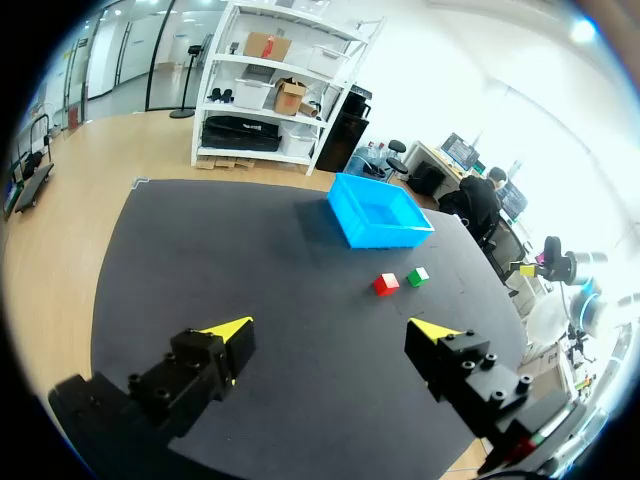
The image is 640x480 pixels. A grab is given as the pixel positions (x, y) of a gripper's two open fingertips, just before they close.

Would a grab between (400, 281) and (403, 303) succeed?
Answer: No

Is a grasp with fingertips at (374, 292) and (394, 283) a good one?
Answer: Yes

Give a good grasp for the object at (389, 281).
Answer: [[373, 269], [387, 305]]

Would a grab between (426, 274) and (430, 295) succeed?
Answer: No

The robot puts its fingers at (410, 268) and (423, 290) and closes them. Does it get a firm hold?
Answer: Yes

